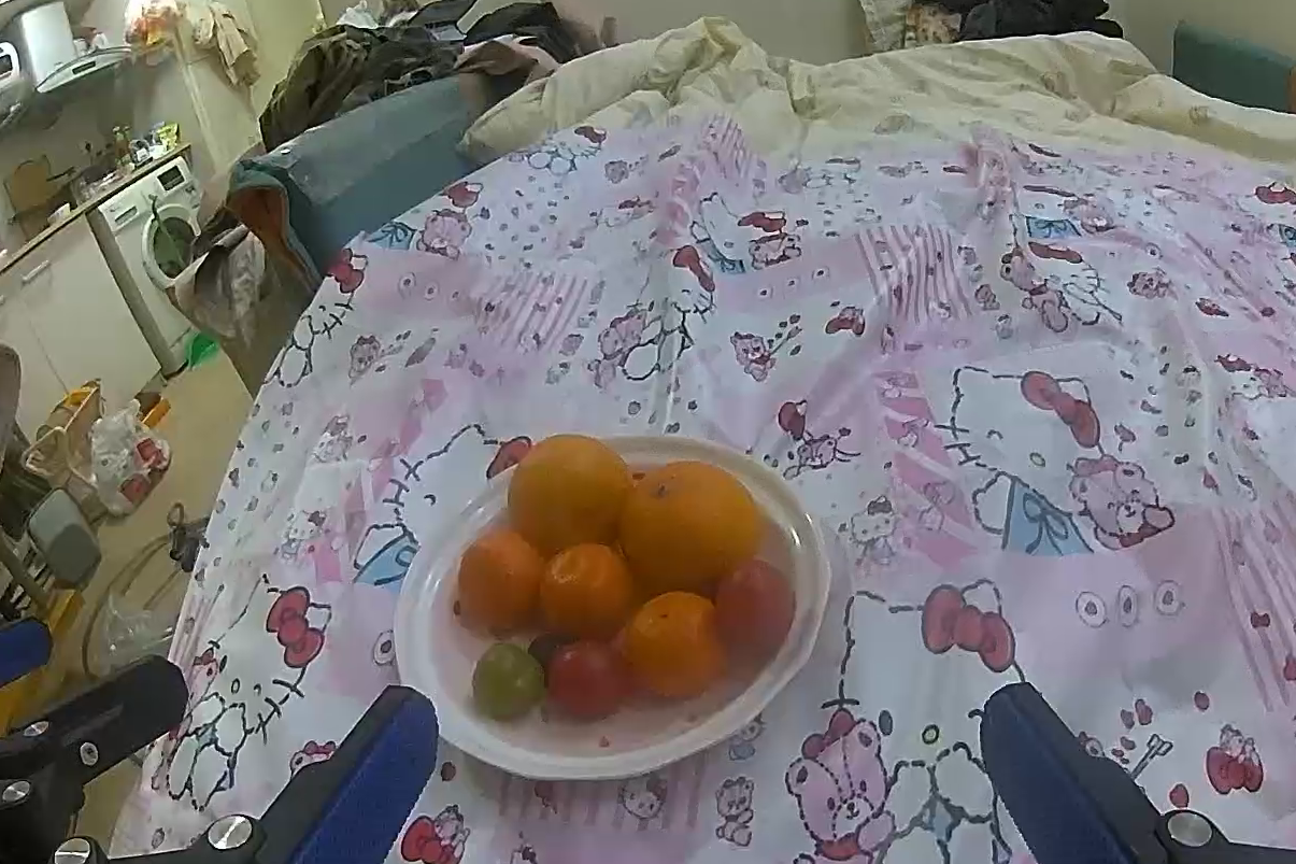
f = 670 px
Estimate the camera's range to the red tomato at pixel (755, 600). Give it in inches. 10in
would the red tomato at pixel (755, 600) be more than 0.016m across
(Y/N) Y
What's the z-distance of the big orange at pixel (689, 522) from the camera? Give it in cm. 28cm
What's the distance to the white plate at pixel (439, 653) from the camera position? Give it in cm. 28cm
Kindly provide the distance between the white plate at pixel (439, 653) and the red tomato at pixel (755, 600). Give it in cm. 15cm
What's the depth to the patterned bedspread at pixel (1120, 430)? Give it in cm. 32cm
